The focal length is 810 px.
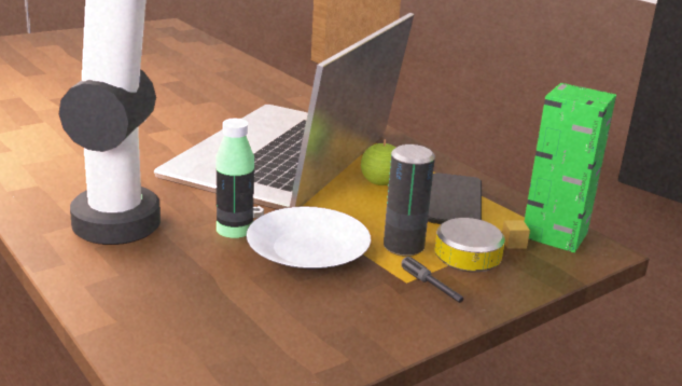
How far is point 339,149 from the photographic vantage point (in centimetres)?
118.8

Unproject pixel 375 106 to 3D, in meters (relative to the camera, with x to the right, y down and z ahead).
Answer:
(0.054, -0.137, 1.274)

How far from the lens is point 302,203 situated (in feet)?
3.69

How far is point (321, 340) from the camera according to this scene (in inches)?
33.66

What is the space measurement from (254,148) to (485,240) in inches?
17.25

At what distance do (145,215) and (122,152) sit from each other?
8.6cm

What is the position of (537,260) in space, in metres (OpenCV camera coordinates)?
(0.250, 0.086, 1.032)

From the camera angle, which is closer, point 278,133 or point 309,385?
point 309,385

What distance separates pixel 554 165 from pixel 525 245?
112 mm

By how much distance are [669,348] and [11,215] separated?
1.54 metres

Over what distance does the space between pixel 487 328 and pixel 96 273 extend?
1.479 feet

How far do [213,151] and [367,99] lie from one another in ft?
0.82

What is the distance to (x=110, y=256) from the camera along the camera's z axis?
982 mm

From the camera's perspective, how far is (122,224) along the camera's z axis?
99.3 centimetres

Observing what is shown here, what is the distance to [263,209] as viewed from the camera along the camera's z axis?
1096mm

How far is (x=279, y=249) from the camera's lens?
1.01m

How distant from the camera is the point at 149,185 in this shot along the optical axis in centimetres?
116.0

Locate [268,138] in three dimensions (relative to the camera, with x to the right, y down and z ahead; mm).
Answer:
(-117, -88, 1314)

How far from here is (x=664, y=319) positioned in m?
2.05
